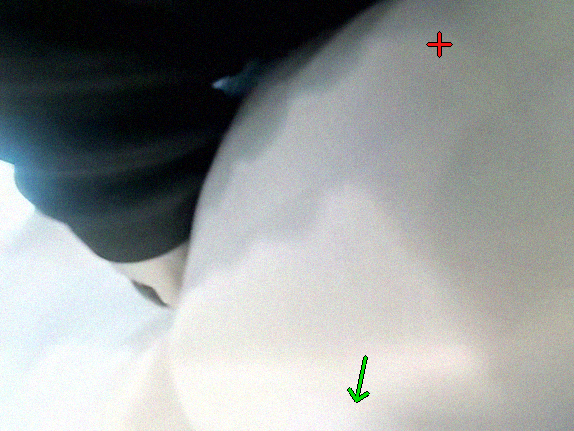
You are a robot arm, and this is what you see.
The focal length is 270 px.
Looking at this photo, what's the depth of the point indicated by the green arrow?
Around 7.0 centimeters.
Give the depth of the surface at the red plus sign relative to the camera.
Around 6.5 centimeters.
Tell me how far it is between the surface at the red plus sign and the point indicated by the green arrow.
Around 9.1 centimeters.
